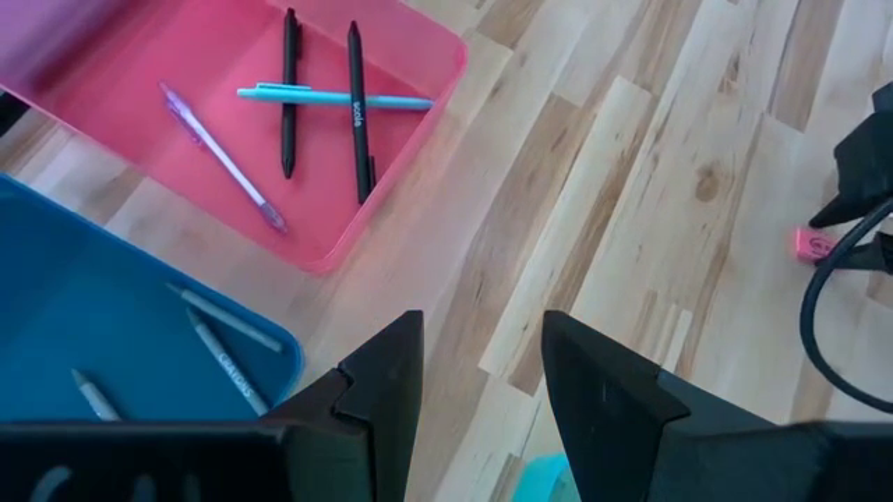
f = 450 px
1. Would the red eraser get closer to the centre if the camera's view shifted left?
No
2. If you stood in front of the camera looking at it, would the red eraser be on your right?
No
